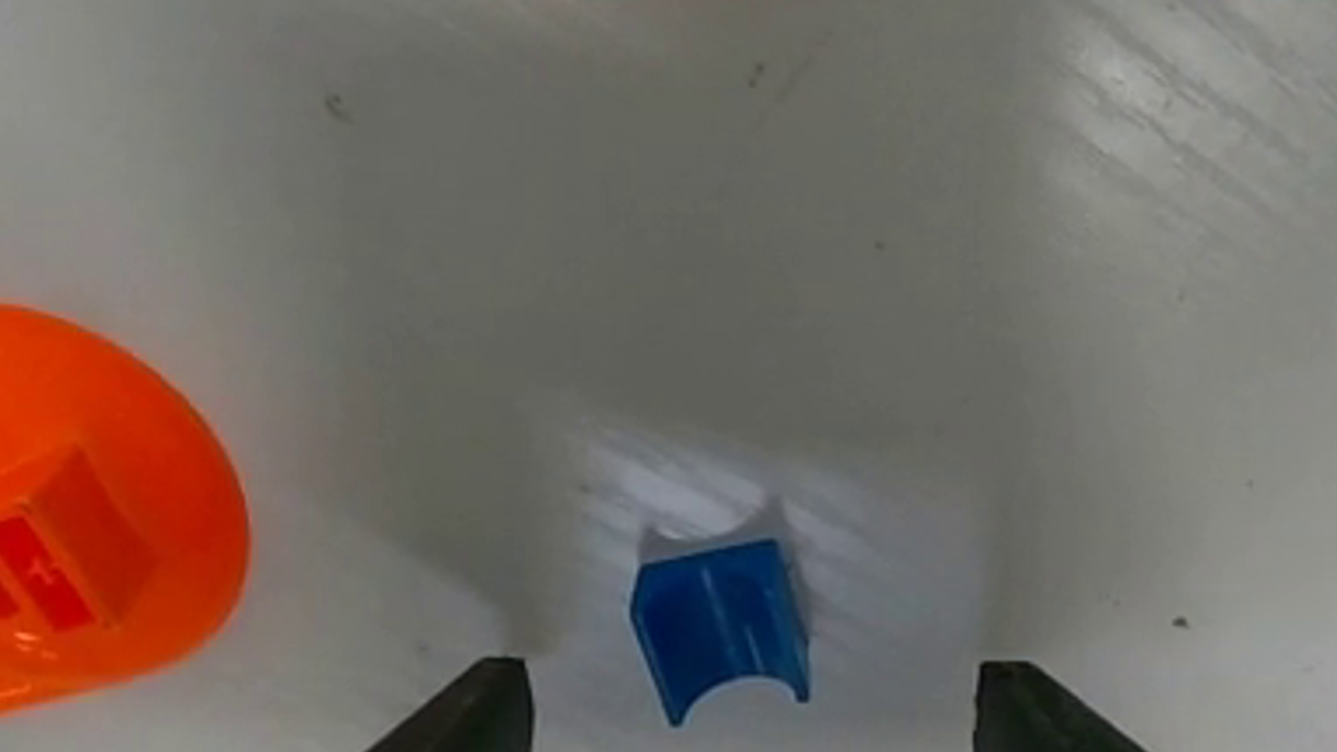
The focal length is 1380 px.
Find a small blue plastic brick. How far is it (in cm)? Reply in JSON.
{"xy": [715, 610], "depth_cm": 14.7}
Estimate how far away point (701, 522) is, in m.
0.14
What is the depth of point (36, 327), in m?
0.13
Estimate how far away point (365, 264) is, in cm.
13.0
